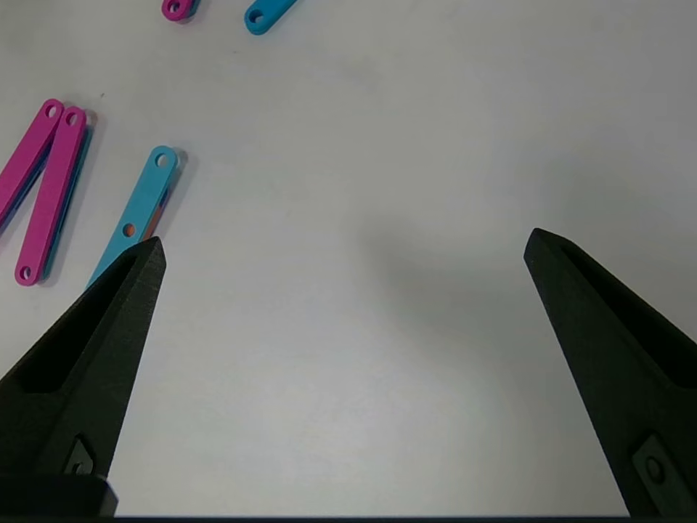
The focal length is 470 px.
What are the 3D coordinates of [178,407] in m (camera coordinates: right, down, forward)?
(-0.105, 0.090, 0.282)

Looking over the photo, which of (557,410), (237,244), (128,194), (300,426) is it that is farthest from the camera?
(128,194)

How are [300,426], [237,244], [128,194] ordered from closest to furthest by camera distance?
1. [300,426]
2. [237,244]
3. [128,194]

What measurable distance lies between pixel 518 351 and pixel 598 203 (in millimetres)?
89

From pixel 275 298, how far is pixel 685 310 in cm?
21.3

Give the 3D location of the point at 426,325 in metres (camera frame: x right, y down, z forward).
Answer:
(0.042, 0.035, 0.264)

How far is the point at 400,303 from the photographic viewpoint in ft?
0.881

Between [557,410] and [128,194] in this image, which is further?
[128,194]

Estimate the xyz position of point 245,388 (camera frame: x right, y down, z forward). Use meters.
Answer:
(-0.062, 0.076, 0.277)

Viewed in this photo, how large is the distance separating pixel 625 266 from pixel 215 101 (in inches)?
10.28

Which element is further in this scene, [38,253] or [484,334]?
[38,253]

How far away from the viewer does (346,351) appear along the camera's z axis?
0.269 meters

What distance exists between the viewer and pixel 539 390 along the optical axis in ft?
0.818

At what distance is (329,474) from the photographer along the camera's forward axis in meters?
0.260

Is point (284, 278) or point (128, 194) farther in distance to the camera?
point (128, 194)

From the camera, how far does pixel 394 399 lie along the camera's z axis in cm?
26.1

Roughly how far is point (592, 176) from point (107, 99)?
317 mm

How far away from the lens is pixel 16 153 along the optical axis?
1.048 ft

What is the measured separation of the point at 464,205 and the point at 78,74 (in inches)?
11.52

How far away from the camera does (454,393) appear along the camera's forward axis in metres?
0.256

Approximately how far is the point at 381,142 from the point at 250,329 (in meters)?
0.137

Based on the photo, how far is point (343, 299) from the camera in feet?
0.901

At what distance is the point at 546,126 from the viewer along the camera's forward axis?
27.0 cm
